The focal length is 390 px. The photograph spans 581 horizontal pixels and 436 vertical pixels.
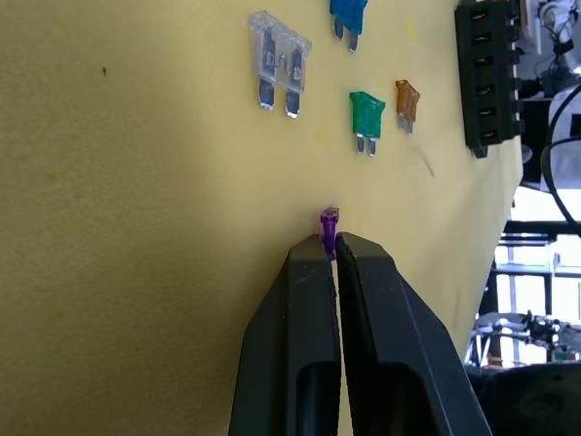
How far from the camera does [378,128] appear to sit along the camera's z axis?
137 millimetres

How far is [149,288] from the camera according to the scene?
0.211ft

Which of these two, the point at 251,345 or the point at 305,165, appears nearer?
the point at 251,345

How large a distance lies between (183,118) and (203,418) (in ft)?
0.184

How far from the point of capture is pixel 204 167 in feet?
0.242

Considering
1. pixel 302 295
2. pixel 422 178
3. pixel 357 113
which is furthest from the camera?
pixel 422 178

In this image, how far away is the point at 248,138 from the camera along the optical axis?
0.275ft

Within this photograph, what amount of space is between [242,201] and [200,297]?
0.072 feet

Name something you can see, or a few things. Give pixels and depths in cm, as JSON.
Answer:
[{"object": "small purple fuse", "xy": [329, 220], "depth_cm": 10.4}]

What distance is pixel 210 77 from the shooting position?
0.076 meters

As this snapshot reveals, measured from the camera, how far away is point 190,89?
0.236ft

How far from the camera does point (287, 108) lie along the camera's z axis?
95 mm

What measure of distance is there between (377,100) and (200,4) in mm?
75

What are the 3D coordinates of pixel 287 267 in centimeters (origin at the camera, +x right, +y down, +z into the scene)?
(-0.1, 1.0, 8.1)

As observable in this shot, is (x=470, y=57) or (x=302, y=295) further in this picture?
(x=470, y=57)

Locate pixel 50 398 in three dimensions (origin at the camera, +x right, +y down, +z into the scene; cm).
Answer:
(-3.3, 2.5, 5.3)

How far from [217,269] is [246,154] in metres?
0.025

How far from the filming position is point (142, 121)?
64mm
